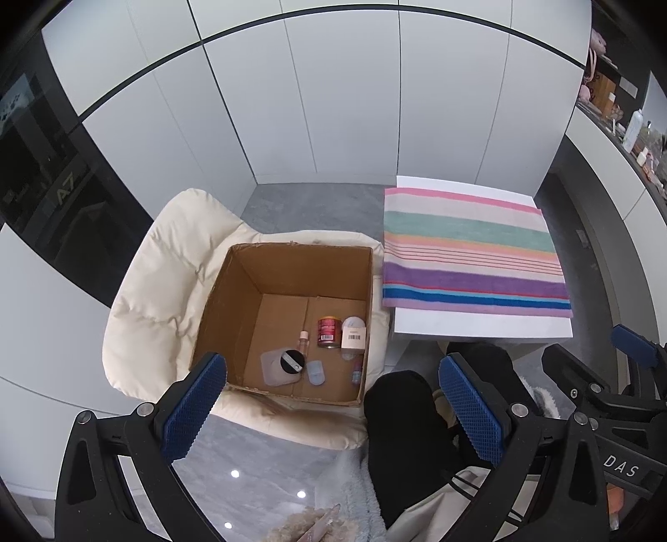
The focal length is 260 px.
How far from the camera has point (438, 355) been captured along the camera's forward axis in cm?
97.2

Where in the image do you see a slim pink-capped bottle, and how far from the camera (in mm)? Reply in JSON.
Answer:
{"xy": [303, 339], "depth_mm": 598}

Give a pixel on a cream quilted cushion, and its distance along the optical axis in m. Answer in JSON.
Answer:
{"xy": [166, 266], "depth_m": 0.483}

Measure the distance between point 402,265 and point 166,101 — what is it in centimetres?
106.8

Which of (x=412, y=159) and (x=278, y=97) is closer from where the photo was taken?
(x=278, y=97)

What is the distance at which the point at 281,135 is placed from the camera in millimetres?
1195

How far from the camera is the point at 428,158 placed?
116.4 cm

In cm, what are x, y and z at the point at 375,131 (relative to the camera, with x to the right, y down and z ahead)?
(21.8, -74.5, 109.6)

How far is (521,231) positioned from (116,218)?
1.317 meters

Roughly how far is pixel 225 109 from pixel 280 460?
1.662 m

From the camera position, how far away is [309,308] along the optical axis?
2.097 feet

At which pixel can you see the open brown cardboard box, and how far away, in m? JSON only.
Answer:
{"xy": [292, 271], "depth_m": 0.559}

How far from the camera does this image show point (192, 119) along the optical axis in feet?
2.761

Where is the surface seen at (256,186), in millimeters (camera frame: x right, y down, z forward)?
(-493, -633, 1544)

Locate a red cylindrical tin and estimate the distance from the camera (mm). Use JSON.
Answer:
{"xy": [329, 331], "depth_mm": 551}

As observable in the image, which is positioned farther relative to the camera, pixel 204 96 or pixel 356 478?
pixel 204 96

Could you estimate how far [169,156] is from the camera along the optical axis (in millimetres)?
789

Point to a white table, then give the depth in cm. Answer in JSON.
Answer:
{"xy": [480, 323], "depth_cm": 52.9}

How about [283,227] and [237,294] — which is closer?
[237,294]

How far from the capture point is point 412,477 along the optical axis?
12.32 inches

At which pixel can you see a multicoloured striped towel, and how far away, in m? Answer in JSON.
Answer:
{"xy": [470, 254], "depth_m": 0.618}

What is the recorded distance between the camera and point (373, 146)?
1.176 metres

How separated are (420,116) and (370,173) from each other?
1.504 ft
